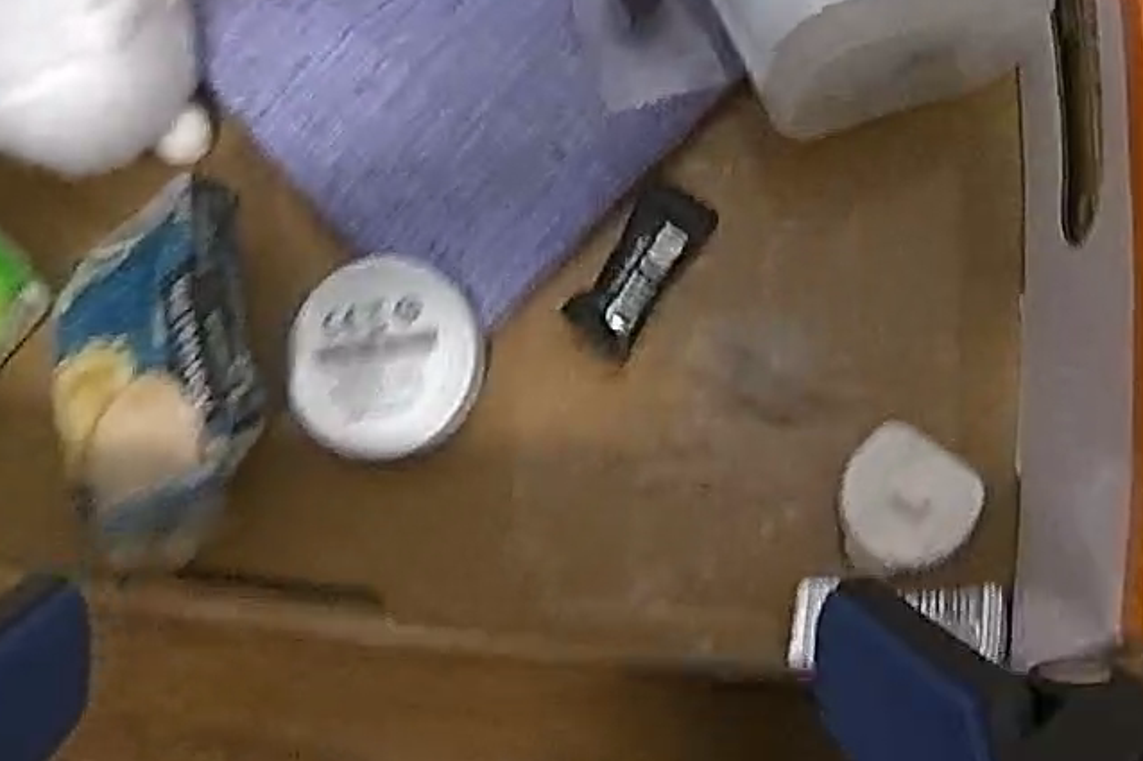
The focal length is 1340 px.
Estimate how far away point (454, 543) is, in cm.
26.1
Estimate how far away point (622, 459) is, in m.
0.260
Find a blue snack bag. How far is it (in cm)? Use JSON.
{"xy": [160, 367], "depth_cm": 25.4}
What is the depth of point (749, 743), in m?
0.237
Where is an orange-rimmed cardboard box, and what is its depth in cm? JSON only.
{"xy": [1140, 67], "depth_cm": 19.5}
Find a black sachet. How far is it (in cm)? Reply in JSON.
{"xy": [635, 273], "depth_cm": 26.6}
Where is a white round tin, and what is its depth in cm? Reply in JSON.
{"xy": [382, 359], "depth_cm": 26.1}
